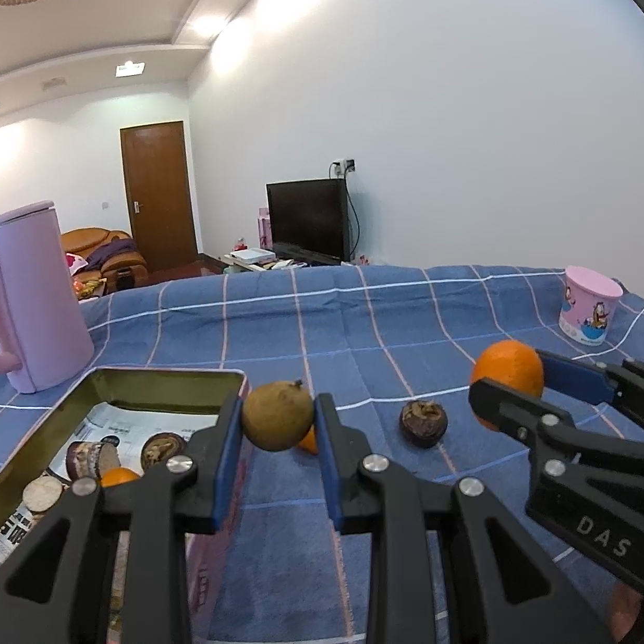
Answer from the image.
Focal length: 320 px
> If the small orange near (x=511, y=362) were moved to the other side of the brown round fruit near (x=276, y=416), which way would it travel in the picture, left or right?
left
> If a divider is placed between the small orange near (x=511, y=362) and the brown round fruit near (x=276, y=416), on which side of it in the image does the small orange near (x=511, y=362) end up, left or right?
right
